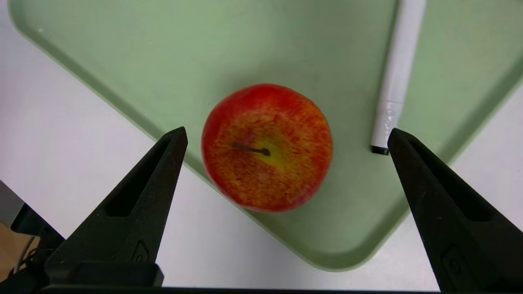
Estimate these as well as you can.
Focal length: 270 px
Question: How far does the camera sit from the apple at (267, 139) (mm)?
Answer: Depth: 144 mm.

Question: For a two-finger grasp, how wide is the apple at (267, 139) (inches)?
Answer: I'd estimate 2.8 in.

